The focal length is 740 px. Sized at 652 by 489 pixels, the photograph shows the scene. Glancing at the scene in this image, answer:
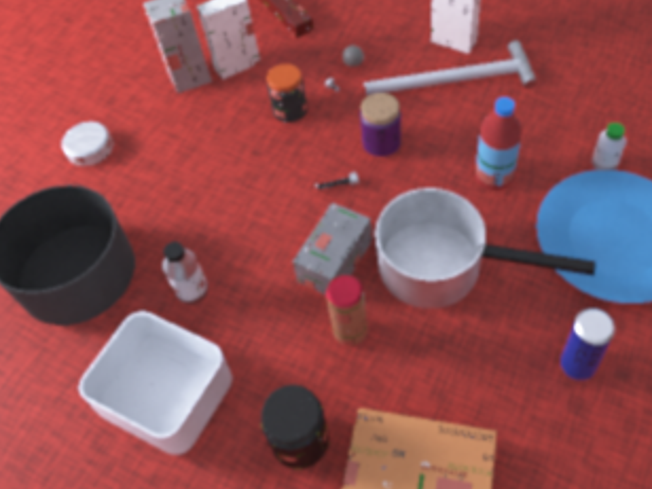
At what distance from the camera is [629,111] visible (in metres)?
1.364

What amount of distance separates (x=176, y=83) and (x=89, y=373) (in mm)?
622

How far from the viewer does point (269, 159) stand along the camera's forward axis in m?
1.380

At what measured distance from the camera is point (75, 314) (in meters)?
1.208

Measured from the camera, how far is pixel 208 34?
1416 mm

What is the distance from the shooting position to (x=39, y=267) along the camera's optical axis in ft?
4.248

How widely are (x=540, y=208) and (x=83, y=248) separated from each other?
2.580 ft

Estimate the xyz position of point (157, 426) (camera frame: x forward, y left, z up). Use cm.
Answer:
(112.7, 24.3, -26.2)

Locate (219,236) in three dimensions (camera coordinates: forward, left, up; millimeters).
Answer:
(1300, 184, 17)

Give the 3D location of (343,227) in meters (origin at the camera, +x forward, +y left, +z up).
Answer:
(1.204, -0.030, 0.029)

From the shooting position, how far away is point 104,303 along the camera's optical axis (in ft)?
4.024

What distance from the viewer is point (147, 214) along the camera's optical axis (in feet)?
4.391

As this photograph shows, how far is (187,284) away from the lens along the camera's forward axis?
1.180 metres

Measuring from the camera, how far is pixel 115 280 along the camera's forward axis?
47.89 inches
